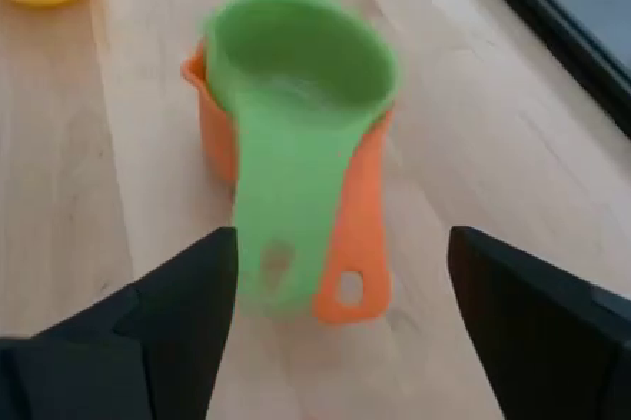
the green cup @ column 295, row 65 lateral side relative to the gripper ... Left.
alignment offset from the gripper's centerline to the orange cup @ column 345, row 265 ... Right by 0.5 centimeters and down by 2.7 centimeters.
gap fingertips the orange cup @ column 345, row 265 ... 4.3 centimeters.
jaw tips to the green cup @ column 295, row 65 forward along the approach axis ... 12.9 centimeters.
